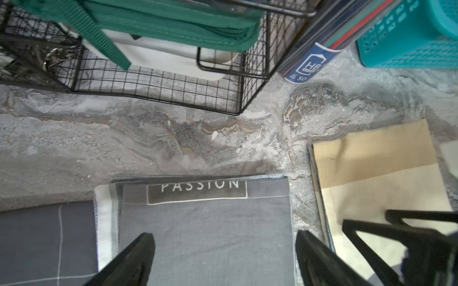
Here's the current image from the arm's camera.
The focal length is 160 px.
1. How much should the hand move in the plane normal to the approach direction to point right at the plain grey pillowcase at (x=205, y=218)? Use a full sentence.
The alignment correction needed for the plain grey pillowcase at (x=205, y=218) in the gripper's own frame is 2.5 cm to the left and 8.0 cm down.
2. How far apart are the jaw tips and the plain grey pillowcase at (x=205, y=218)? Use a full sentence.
Distance from the claw tips to the plain grey pillowcase at (x=205, y=218) is estimated at 11.6 cm.
